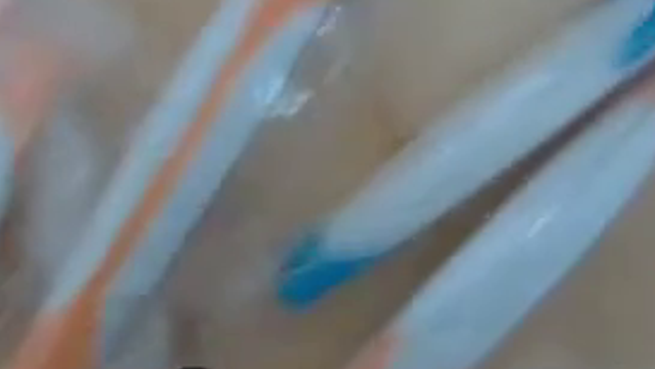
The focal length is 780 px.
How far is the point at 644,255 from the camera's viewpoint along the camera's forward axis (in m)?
0.12

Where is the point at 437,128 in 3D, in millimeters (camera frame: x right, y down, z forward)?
(17, -8, 120)

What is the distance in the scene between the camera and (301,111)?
0.12 m

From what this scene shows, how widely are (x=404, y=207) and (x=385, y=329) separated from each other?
0.063 feet

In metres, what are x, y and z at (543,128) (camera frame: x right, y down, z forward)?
(0.032, -0.008, 0.117)

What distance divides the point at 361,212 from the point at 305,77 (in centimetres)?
2.2

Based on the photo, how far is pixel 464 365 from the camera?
0.379ft

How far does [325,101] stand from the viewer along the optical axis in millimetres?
121

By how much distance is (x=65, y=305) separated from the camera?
119mm

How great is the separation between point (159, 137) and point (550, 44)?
0.195ft

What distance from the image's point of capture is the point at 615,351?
12.5 cm

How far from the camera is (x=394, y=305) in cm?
12.4

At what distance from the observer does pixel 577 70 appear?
11.7 cm

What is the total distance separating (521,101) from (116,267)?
66mm

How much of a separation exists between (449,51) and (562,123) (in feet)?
0.07

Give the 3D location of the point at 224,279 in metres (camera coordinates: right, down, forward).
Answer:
(-0.016, 0.015, 0.123)

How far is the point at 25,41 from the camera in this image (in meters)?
0.12
